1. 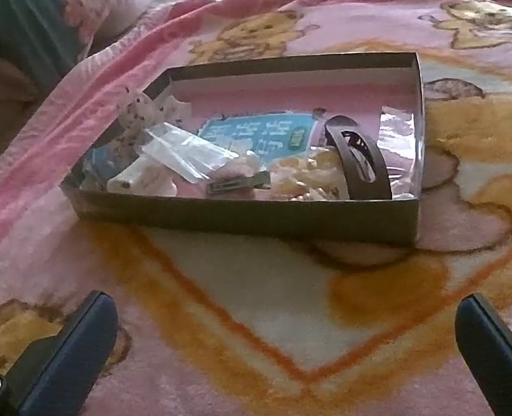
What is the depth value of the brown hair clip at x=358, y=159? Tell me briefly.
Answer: Roughly 0.290 metres.
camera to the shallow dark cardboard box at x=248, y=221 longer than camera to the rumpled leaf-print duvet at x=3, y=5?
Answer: no
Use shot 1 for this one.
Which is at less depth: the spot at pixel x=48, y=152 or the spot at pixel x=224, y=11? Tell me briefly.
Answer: That's the spot at pixel x=48, y=152.
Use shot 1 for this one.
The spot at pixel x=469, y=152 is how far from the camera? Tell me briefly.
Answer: 0.316 metres.
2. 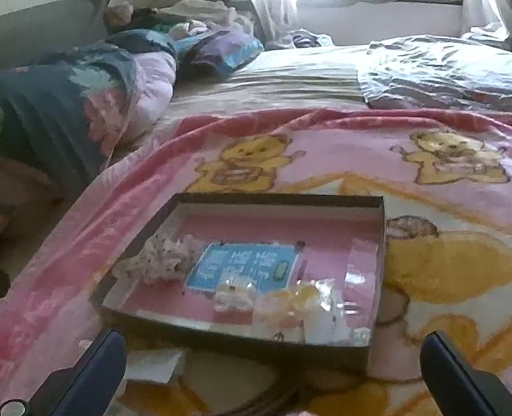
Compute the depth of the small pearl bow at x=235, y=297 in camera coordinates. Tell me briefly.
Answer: 0.358 metres, roughly.
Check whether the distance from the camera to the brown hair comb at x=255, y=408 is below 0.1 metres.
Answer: no
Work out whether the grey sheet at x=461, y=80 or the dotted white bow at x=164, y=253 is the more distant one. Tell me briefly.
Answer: The more distant is the grey sheet.
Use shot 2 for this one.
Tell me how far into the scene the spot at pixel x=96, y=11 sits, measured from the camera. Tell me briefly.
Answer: It's 1.794 metres away.
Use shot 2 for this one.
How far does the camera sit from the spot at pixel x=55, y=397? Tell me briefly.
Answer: Close to 0.072 metres.
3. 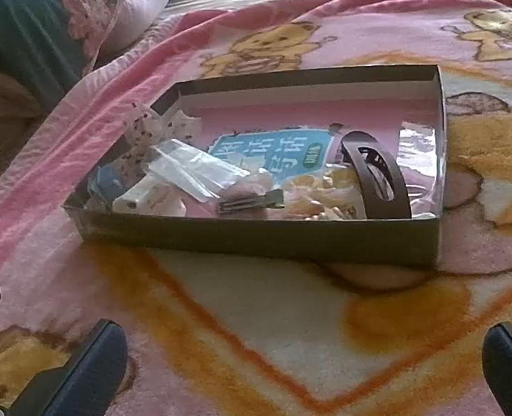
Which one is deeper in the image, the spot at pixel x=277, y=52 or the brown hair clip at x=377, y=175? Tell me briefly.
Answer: The spot at pixel x=277, y=52 is the farther one.
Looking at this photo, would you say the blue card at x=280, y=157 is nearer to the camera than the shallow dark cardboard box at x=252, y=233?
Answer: no
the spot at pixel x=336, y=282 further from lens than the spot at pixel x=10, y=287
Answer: no
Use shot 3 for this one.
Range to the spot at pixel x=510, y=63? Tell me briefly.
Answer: Depth: 0.435 metres.
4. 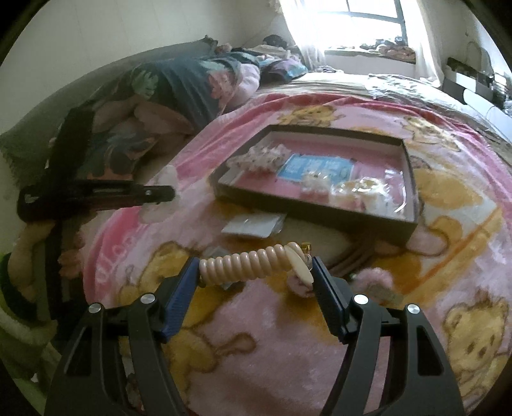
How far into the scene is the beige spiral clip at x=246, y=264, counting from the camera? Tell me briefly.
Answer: About 0.115 metres.
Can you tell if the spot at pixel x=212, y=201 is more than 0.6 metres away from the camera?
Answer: no
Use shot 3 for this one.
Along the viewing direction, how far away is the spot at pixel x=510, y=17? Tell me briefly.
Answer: Looks like 0.543 metres.
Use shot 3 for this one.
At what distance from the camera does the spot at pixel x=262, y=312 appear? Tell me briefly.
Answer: 0.266 metres or so.
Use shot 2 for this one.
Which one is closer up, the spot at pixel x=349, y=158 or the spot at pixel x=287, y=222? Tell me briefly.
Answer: The spot at pixel x=287, y=222 is in front.
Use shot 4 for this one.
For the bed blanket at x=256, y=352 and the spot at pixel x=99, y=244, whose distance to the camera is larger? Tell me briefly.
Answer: That's the spot at pixel x=99, y=244.
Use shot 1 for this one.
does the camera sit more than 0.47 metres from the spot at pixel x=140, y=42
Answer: yes
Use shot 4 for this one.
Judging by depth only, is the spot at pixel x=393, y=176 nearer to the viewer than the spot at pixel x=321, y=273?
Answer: no
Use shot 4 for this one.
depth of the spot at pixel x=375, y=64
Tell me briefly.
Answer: 1.655 metres.
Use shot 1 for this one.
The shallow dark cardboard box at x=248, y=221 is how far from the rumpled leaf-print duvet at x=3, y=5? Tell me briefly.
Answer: About 0.525 metres apart.
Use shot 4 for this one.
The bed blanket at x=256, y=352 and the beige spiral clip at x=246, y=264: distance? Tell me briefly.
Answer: Somewhere around 0.096 metres.
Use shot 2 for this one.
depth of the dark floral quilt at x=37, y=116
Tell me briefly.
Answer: 0.553 metres from the camera.
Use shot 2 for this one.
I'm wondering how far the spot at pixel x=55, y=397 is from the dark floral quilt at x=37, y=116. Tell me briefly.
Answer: I'd say 0.626 metres.
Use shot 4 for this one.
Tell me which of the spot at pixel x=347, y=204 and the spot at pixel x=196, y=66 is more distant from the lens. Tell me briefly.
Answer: Farther: the spot at pixel x=196, y=66
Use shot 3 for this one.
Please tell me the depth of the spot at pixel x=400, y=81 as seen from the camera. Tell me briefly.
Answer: The spot at pixel x=400, y=81 sits about 0.412 metres away.
